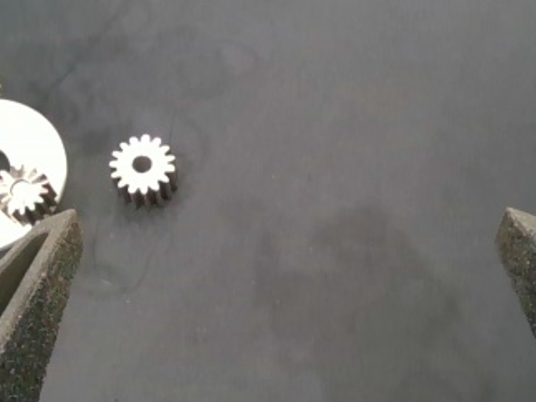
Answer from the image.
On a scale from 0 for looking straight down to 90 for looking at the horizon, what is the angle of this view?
approximately 25°
